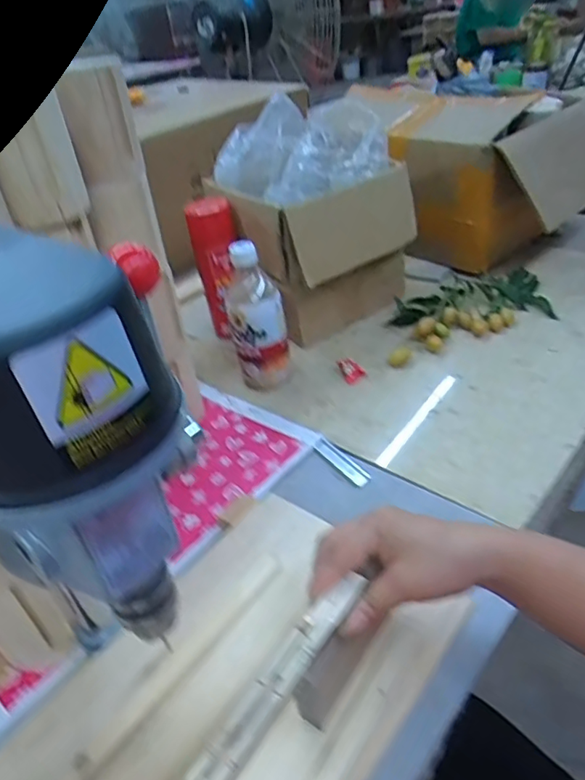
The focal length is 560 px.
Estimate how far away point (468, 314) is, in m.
0.775
